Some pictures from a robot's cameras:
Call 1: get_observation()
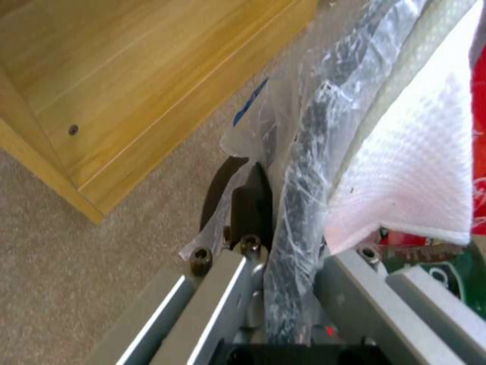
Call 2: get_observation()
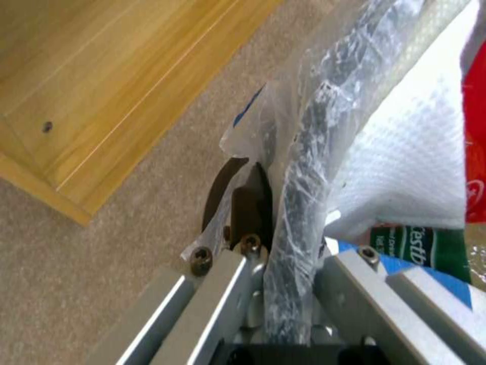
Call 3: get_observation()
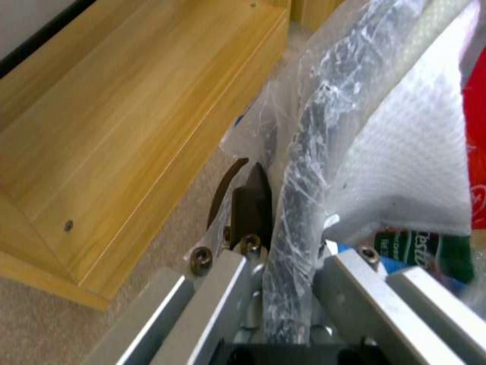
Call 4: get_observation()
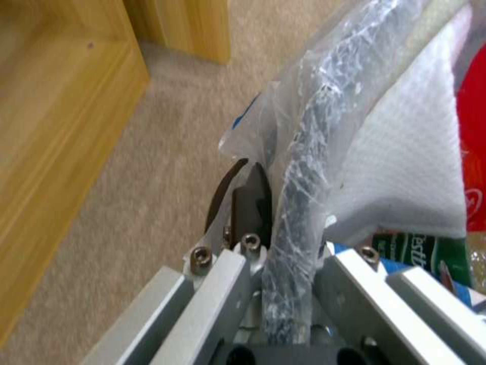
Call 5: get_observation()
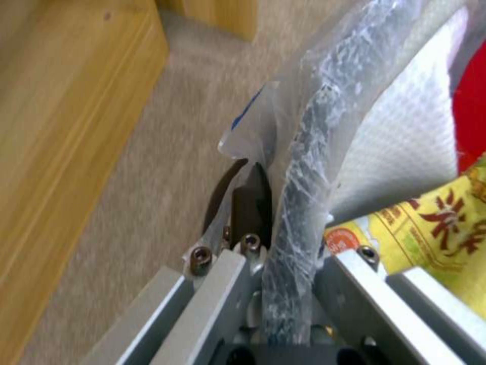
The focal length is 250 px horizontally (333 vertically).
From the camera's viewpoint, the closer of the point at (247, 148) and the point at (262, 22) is the point at (247, 148).
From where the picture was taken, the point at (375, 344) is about seventy-five millimetres away.
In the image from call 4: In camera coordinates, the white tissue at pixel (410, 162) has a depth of one hundred thirteen millimetres.
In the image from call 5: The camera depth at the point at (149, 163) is four hundred twenty-eight millimetres.
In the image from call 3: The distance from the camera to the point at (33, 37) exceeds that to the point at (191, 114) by one hundred forty-four millimetres.
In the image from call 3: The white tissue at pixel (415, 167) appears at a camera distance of one hundred seventeen millimetres.
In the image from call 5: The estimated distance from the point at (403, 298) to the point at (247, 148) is ninety-six millimetres.
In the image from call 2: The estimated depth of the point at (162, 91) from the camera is three hundred sixty-five millimetres.
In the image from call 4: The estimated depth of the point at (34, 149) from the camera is three hundred sixty-nine millimetres.
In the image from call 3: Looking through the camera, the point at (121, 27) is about five hundred seventeen millimetres away.
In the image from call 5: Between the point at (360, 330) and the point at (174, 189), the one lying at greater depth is the point at (174, 189).
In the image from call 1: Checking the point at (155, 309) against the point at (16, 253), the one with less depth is the point at (155, 309).
